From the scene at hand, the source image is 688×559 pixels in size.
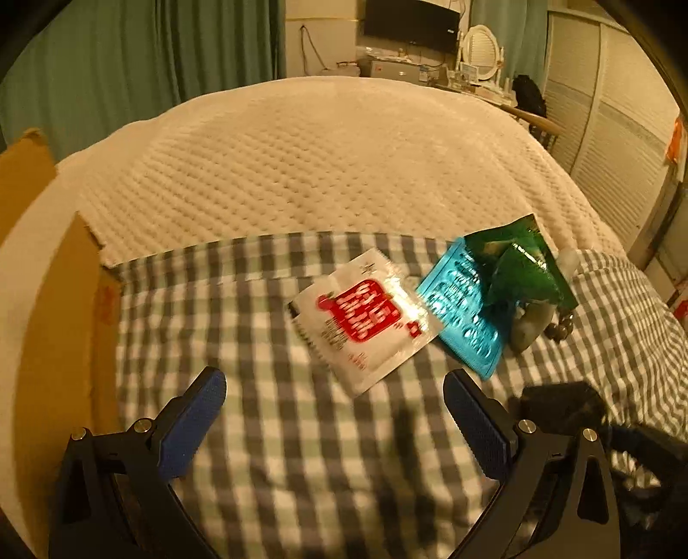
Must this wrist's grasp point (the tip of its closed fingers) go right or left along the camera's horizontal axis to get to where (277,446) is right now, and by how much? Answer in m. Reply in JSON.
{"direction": "left", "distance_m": 0.026}

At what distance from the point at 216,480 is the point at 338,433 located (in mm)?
63

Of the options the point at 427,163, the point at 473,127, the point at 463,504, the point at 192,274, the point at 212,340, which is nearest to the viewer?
the point at 463,504

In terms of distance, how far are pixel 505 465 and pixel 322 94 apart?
33.8 centimetres

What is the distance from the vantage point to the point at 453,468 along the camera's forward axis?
3.91 inches

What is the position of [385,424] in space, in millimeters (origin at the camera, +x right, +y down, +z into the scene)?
(25, 63, 116)

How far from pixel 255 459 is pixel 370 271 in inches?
4.45

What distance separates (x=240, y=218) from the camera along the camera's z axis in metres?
0.17

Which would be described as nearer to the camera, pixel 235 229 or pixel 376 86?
pixel 235 229

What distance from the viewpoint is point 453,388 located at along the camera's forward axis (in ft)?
0.31

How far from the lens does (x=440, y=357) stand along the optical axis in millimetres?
135

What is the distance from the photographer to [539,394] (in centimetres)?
10.3

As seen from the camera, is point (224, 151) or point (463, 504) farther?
point (224, 151)

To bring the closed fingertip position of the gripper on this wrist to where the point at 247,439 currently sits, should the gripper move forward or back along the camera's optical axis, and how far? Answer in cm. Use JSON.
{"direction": "back", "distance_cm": 2.5}

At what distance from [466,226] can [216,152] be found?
223mm

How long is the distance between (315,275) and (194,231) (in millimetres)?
98

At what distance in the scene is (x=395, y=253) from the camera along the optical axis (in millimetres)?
167

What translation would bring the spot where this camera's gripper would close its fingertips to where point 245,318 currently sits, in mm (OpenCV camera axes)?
(-49, -22, 11)

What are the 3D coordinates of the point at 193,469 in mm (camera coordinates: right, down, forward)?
(-67, 82, 92)

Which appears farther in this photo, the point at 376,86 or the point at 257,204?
the point at 376,86

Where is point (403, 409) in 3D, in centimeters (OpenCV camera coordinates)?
(3.4, 5.7, 12.0)

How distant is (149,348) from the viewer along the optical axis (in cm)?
13.2

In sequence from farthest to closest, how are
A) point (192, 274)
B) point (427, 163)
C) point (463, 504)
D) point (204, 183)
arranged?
point (427, 163) > point (204, 183) > point (192, 274) > point (463, 504)

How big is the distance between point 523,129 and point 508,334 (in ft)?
1.64

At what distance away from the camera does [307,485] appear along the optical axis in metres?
0.10

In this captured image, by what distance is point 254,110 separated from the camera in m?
0.22

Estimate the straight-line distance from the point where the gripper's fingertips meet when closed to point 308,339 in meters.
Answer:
0.02
